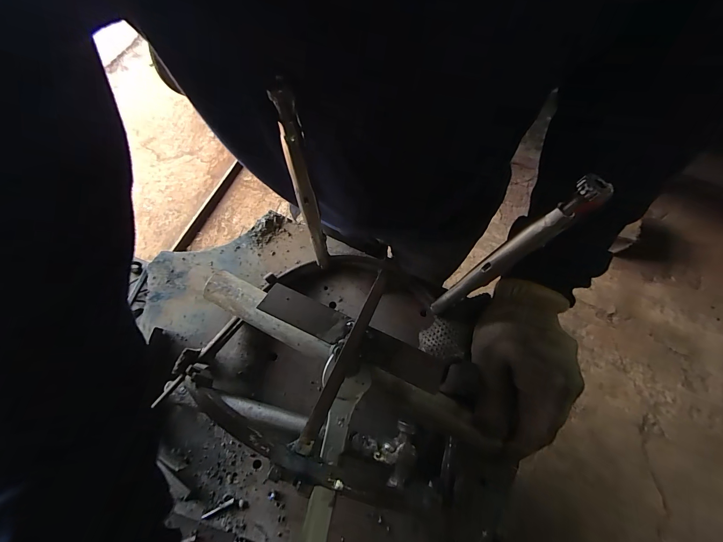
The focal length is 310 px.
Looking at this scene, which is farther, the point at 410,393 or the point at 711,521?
the point at 711,521

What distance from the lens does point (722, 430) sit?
3.671ft

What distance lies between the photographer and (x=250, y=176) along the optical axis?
1.37 metres

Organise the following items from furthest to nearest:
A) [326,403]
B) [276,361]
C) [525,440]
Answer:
1. [276,361]
2. [525,440]
3. [326,403]

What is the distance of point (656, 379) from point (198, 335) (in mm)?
1508

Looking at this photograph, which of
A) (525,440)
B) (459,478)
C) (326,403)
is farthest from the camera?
(459,478)

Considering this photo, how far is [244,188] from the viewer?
135.0 cm

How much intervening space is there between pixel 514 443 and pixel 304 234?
279mm

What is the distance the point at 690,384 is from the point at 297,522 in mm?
1491

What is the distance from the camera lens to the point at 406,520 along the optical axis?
0.28m

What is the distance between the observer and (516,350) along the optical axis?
24.9 cm

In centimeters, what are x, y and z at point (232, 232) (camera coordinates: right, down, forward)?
(-52.8, -15.9, 128.1)

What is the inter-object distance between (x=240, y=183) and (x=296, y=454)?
1.36m

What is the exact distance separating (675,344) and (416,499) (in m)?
1.45

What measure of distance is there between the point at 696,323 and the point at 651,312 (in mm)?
177

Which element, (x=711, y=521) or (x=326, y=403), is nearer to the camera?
(x=326, y=403)

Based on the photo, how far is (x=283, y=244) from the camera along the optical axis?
1.162 feet

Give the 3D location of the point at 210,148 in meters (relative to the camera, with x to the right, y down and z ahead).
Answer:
(-0.705, -0.572, 1.461)

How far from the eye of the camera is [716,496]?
1041 millimetres

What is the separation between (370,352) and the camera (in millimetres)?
229

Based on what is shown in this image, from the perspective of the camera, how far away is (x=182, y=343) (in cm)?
31.9

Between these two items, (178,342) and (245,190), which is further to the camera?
(245,190)

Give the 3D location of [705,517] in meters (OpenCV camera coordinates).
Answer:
(1.124, 0.806, 1.026)
